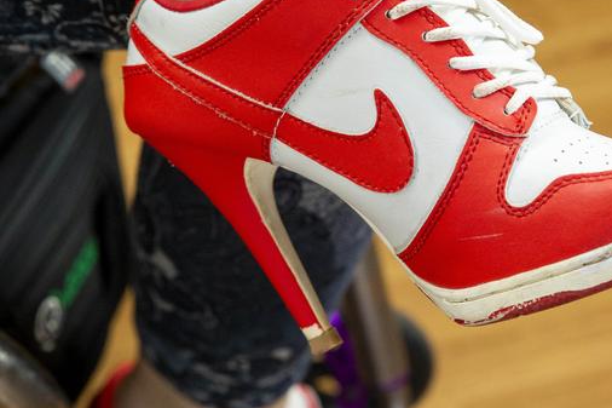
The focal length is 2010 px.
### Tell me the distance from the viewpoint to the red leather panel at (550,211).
0.687 m.

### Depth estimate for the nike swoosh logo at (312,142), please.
0.713 m.

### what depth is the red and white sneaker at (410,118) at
0.701 m.

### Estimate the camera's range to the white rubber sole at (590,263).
0.683 m.

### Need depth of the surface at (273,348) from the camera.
0.884 m.

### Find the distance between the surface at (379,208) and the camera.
0.714 m.

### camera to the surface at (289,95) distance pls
0.710 m.

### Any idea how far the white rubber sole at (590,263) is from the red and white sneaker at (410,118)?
0.081 m.

